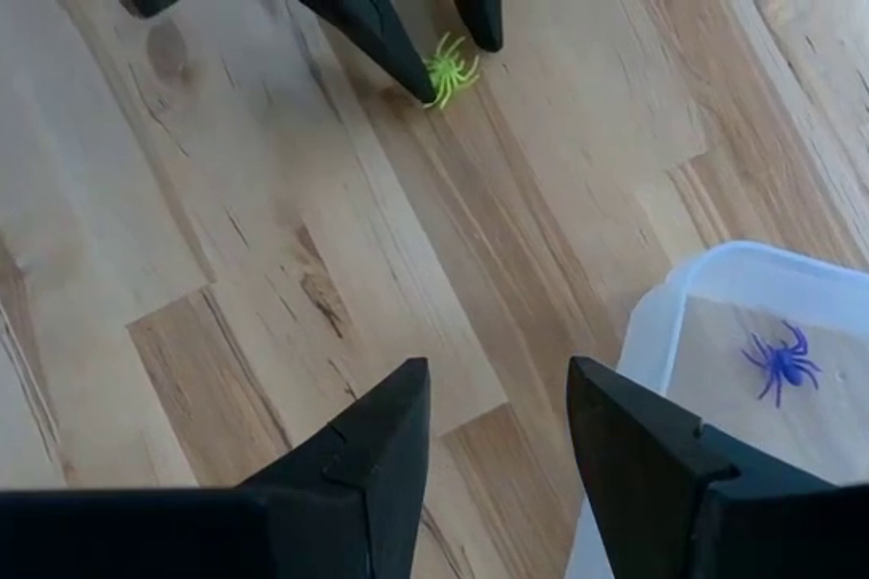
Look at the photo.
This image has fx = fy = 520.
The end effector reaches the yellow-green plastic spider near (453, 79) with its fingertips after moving 13 mm to the left, 61 mm up and 149 mm forward.
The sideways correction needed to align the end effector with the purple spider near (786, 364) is 127 mm to the right.
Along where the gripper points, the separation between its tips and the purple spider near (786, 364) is 97 mm.
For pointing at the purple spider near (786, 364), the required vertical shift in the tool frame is down.
